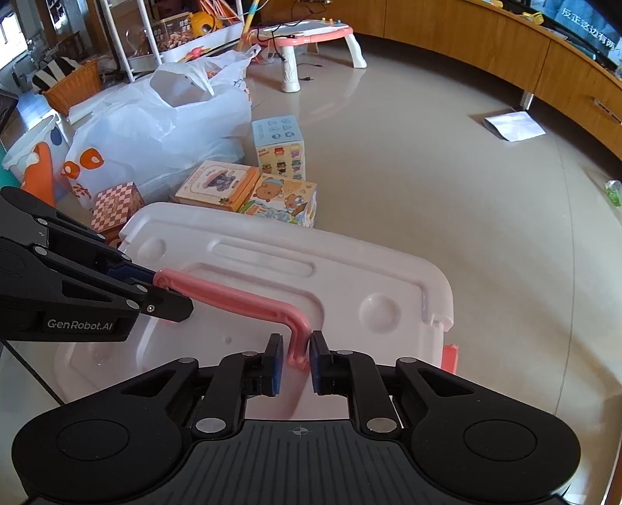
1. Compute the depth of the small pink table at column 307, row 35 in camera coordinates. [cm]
Around 57.8 centimeters.
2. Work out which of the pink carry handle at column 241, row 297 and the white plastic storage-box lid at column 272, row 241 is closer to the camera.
The pink carry handle is the nearer one.
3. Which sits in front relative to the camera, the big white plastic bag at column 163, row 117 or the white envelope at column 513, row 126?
The big white plastic bag.
